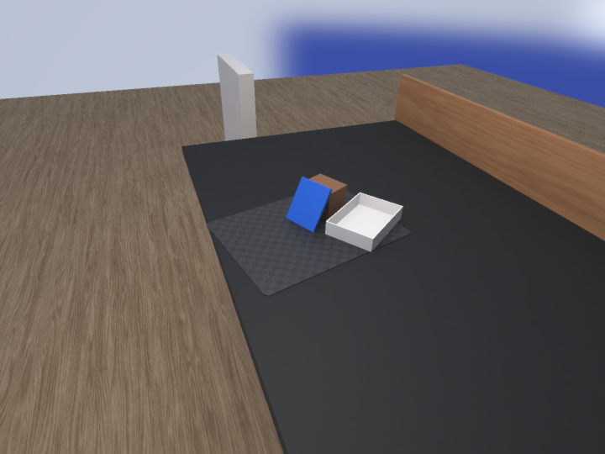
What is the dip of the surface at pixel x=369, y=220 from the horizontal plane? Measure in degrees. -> around 0°
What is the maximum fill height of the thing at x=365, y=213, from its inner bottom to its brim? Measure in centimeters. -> around 4 centimeters
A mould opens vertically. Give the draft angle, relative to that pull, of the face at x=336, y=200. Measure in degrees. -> around 0°
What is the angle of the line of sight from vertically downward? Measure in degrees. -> around 56°
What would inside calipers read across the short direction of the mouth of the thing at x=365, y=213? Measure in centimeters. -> around 13 centimeters
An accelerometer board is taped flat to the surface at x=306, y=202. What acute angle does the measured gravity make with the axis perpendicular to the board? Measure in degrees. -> around 59°
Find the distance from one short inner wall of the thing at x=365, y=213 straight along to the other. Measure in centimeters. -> around 18 centimeters
